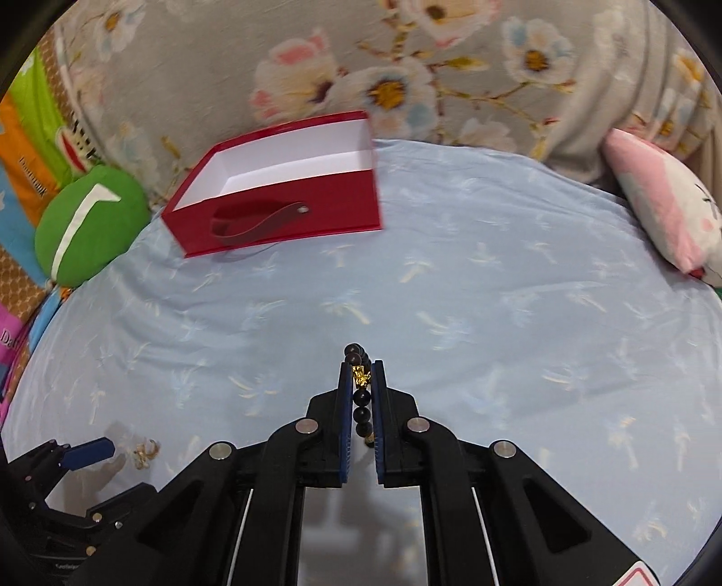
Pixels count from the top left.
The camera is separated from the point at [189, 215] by 33.2 centimeters.
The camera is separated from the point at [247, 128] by 45.4 centimeters.
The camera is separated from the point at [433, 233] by 35.2 centimeters.
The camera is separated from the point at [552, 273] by 27.5 centimeters.
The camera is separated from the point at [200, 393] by 21.2 centimeters.
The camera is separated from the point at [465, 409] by 18.3 centimeters.
